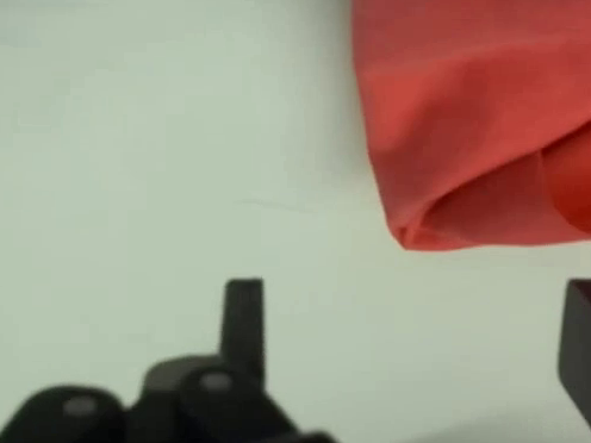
Taking depth into account, what's the distance between the surface at 192,158 and the cloth at pixel 505,64?
[A] 4 inches
[B] 8 inches
[C] 2 inches
Answer:
[A] 4 inches
Taking depth into account, what's the distance between the surface at 299,51 and the surface at 470,406?
[A] 38 inches
[B] 22 inches
[C] 7 inches
[D] 12 inches
Answer:
[C] 7 inches
Taking depth into account, what's the distance between the surface at 116,357 and the surface at 399,87?
[A] 12 inches
[B] 4 inches
[C] 20 inches
[D] 7 inches
Answer:
[D] 7 inches
Taking depth into account, what's the distance between the surface at 508,251 and the surface at 74,419?
[A] 6 inches
[B] 3 inches
[C] 4 inches
[D] 9 inches
Answer:
[D] 9 inches
How far is the surface at 399,87 from where the picture was taken?
[A] 9 inches
[B] 5 inches
[C] 18 inches
Answer:
[A] 9 inches
Is the cloth at pixel 505,64 further away from the camera than the surface at 299,51?
[A] Yes
[B] No
Answer:
[B] No
Let me know whether the surface at 508,251 is farther from the camera than 20 inches.
[A] No
[B] Yes
Answer:
[A] No
